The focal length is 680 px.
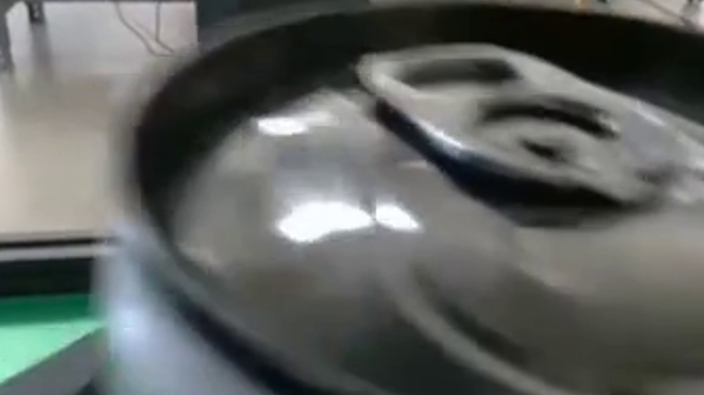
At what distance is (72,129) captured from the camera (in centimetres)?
220.5

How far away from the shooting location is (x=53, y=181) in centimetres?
192.5

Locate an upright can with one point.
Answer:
[541,278]

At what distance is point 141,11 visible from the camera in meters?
3.214

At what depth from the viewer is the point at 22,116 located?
7.449ft

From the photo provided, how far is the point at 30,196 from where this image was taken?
1848 mm

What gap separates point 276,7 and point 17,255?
2.021m

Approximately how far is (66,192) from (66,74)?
90.5 centimetres

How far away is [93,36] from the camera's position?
117.20 inches

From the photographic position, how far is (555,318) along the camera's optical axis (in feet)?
0.326

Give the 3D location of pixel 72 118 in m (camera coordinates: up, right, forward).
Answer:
(0.267, -0.952, 2.280)

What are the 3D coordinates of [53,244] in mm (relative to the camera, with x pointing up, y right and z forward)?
(-19, -122, 270)

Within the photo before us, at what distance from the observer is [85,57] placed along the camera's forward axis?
275.6 cm
